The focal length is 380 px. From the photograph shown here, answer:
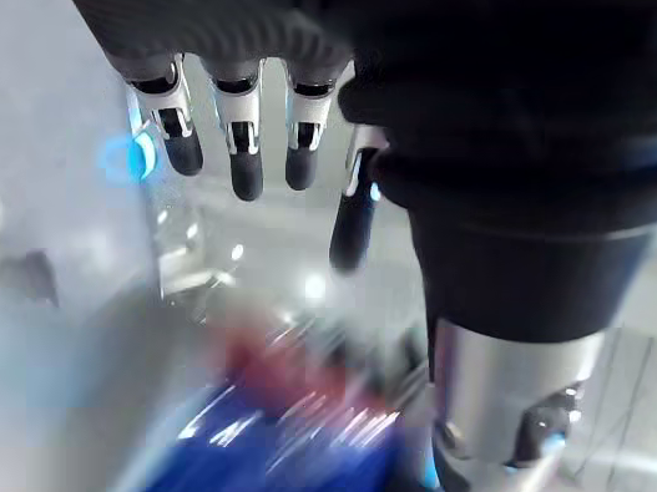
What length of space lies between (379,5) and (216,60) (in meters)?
0.05

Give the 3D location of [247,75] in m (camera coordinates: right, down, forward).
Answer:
(-0.031, -0.066, 0.142)

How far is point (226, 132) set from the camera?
17.5cm

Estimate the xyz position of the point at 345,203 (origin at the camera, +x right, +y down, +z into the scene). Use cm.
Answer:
(0.7, -1.7, 15.1)

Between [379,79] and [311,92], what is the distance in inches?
3.69

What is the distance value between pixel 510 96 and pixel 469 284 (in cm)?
2.9

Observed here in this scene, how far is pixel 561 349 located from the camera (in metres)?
0.06

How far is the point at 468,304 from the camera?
6.4 centimetres

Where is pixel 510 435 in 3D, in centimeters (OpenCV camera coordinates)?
(3.6, 3.8, 7.7)

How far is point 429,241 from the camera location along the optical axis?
2.43 inches

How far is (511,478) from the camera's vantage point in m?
0.08

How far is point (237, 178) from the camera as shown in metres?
0.20

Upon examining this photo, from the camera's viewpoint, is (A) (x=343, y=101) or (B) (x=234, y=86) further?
(B) (x=234, y=86)

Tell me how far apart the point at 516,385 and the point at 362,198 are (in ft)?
0.29

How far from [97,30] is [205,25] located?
1.50 inches

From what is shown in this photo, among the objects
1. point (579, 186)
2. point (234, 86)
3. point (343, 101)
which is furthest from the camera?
point (234, 86)

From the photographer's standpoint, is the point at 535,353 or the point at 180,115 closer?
the point at 535,353

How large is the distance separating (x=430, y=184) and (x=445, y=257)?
13 millimetres

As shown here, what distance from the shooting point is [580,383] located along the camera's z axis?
6.9 centimetres

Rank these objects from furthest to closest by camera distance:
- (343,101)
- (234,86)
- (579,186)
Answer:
(234,86)
(343,101)
(579,186)

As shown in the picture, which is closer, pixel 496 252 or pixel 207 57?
pixel 496 252

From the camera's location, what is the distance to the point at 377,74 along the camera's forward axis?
0.06m

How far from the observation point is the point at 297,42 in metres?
0.07
